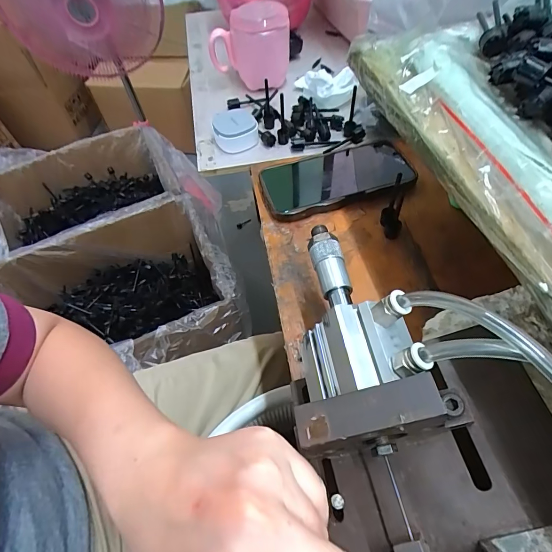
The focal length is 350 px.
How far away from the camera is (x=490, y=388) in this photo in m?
0.217

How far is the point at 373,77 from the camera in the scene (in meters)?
0.284

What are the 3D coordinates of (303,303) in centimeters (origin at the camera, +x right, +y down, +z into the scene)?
(2.4, 2.5, 31.8)

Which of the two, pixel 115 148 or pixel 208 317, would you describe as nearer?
pixel 208 317

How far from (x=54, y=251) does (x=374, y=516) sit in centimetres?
77.1

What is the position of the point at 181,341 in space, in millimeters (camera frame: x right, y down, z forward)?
(-163, 112, 607)

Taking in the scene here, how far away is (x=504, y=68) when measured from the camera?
0.736 ft

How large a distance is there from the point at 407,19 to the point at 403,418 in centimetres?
40.5

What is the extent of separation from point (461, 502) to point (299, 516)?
10.5 cm

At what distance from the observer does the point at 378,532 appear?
20.1 cm

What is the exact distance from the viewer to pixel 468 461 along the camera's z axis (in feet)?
0.662

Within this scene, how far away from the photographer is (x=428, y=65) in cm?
25.3

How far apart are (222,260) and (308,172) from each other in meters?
0.287

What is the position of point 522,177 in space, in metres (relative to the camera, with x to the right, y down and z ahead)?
(0.129, -0.052, 0.182)

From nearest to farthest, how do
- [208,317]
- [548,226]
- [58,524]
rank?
1. [548,226]
2. [58,524]
3. [208,317]

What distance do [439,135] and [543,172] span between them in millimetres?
70

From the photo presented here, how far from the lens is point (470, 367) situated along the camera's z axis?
0.224m

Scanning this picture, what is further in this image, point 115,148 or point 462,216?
point 115,148

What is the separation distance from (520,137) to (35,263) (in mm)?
836

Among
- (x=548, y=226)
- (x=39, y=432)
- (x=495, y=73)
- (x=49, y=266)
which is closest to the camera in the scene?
(x=548, y=226)

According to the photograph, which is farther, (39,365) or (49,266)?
(49,266)

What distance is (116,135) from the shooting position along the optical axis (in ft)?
3.064

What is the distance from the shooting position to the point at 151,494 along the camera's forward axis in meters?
0.165
